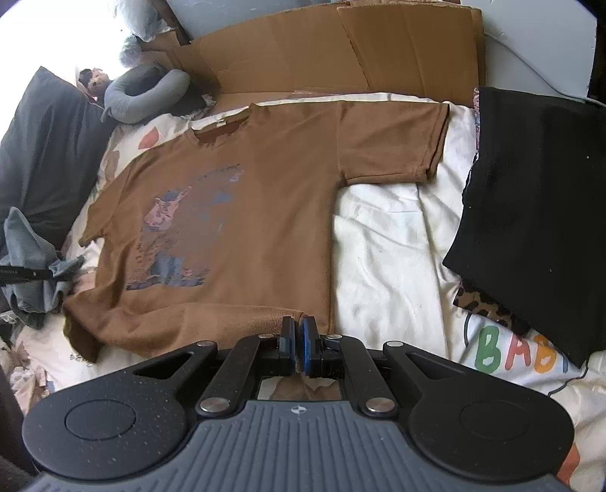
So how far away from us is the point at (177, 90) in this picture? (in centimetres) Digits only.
66.9
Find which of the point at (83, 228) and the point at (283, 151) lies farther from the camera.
point at (83, 228)
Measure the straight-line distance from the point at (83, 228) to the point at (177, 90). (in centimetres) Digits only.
48.7
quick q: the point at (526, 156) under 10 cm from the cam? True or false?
false
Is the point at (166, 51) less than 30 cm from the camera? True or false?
false
